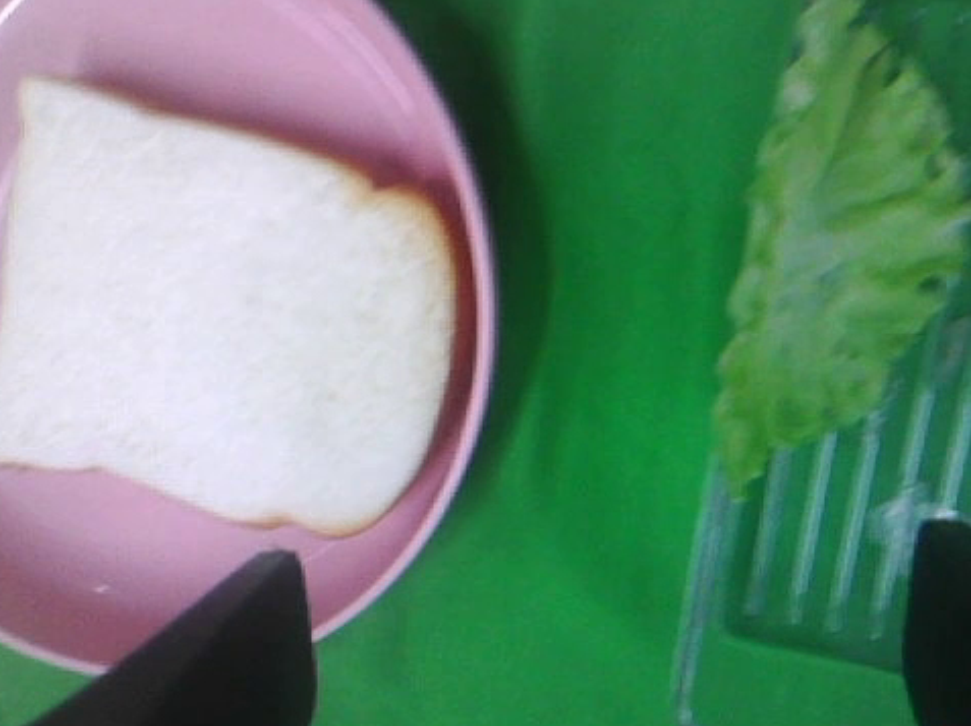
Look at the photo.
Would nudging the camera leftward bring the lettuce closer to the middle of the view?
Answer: No.
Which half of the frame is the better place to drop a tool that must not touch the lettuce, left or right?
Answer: Left.
